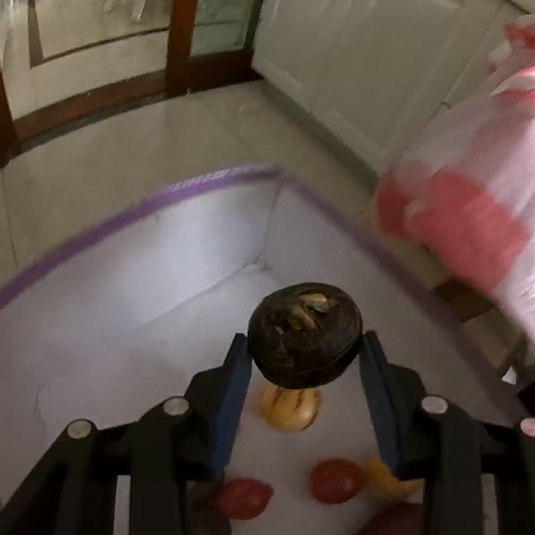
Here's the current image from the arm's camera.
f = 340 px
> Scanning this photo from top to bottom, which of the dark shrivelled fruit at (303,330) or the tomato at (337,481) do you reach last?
the tomato
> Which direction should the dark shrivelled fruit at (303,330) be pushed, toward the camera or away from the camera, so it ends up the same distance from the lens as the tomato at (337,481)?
away from the camera
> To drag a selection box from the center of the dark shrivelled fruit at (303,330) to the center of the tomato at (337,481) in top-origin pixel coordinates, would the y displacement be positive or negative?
positive
